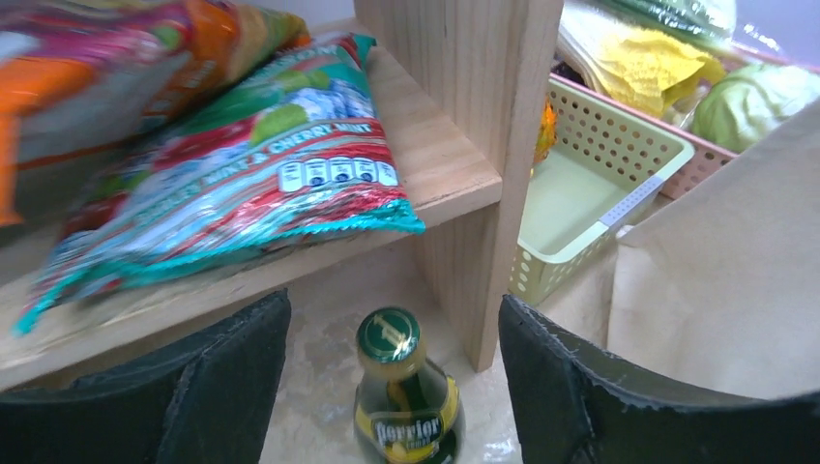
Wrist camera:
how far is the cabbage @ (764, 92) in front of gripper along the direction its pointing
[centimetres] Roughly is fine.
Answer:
Approx. 24 centimetres.
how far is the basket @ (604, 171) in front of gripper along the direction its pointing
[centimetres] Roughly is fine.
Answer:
Approx. 29 centimetres.
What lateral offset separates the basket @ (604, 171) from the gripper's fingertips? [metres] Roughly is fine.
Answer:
Should be 0.22 metres to the right.
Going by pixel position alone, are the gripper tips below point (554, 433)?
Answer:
No.
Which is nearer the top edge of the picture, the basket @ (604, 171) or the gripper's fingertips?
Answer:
The basket @ (604, 171) is closer to the top edge than the gripper's fingertips.
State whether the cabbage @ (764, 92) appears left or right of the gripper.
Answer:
For the cabbage @ (764, 92), it's right.
